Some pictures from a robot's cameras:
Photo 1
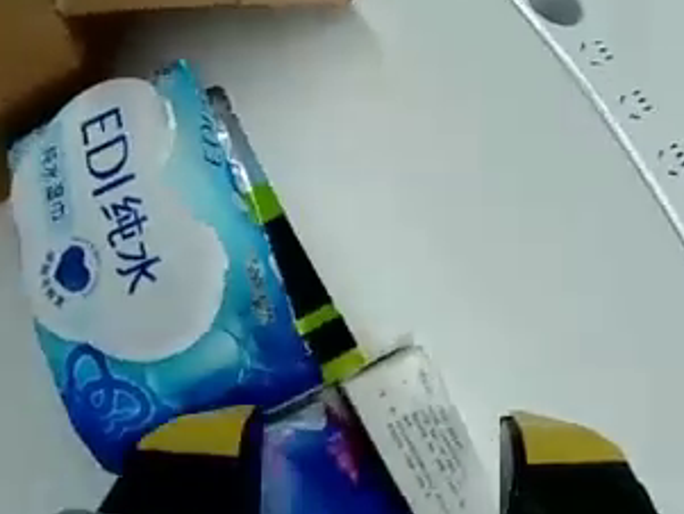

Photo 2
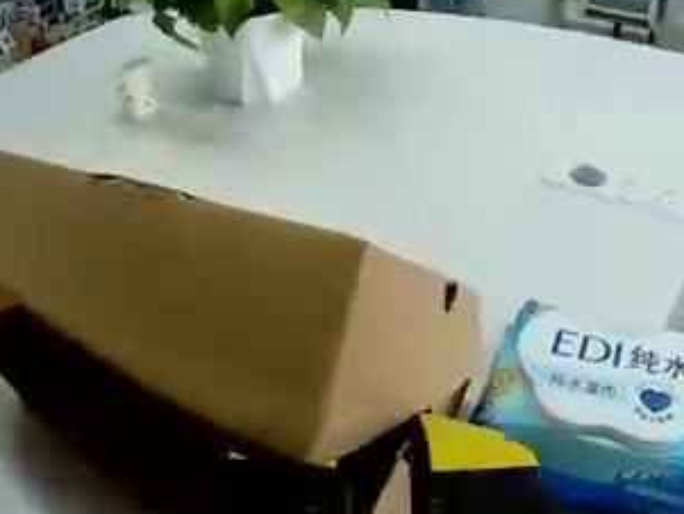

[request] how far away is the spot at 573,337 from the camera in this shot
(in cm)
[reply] 22.0
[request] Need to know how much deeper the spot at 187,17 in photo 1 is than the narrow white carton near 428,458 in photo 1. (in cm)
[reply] 11.5
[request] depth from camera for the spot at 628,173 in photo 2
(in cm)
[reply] 42.7
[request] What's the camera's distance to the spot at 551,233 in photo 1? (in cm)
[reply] 22.2
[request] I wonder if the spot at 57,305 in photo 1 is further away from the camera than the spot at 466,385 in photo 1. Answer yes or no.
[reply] no
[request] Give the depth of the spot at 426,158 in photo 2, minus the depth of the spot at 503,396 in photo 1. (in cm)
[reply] 28.5
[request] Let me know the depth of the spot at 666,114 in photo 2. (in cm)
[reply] 52.0
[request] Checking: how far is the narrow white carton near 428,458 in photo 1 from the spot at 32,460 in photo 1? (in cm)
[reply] 18.9
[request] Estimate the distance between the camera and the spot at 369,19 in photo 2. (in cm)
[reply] 96.9
